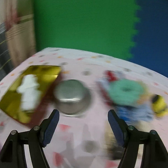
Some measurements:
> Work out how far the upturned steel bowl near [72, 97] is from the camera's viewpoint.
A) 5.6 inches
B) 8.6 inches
B
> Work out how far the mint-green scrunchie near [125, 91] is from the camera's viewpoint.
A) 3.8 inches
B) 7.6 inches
B
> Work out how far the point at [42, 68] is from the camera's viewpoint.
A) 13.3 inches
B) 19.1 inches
A
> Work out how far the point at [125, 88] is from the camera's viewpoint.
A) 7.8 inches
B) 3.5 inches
A
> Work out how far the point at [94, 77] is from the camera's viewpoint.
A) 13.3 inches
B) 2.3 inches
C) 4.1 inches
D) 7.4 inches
A
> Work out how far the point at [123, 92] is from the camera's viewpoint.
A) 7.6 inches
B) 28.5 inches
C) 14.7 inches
A
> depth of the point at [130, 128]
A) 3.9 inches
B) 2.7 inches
B
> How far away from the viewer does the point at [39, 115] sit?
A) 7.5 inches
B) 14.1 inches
A
